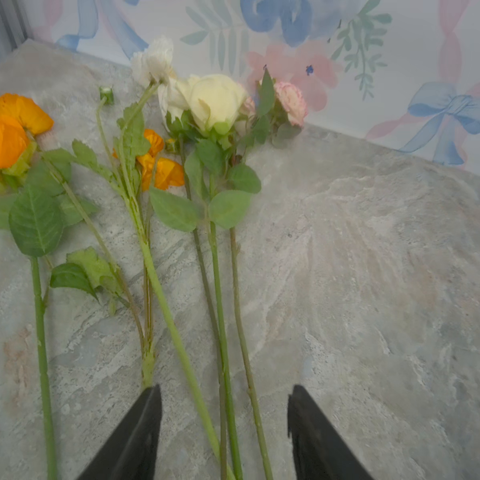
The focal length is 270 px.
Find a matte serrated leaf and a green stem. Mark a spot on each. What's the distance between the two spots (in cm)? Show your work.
Matte serrated leaf: at (35, 212), depth ≈ 23.6 cm
Green stem: at (213, 237), depth ≈ 25.1 cm
Difference across the image ≈ 15.8 cm
Depth difference = 25.1 - 23.6 = 1.5 cm
Distance = sqrt(difference across the image^2 + depth difference^2) = sqrt(15.8^2 + 1.5^2) = 15.9 cm
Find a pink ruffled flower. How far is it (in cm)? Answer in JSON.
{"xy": [288, 92], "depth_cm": 36.0}
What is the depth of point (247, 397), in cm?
21.8
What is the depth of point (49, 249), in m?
0.232
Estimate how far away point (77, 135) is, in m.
0.327
